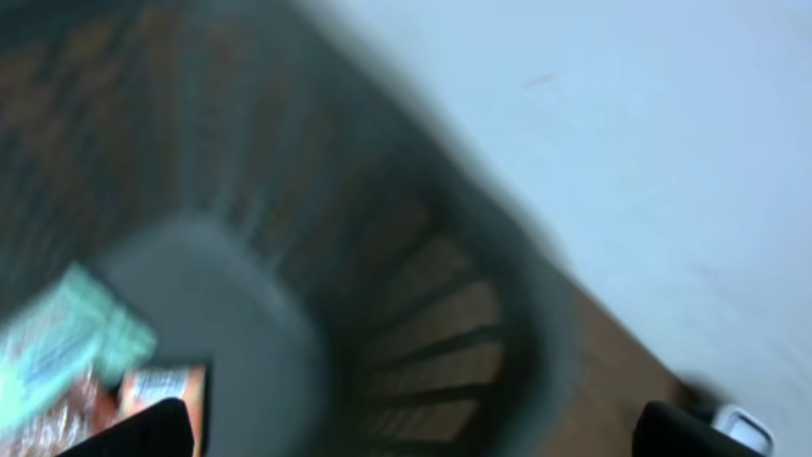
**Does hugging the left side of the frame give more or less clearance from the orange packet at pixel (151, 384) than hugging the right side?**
less

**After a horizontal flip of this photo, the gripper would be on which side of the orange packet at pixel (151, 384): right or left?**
left

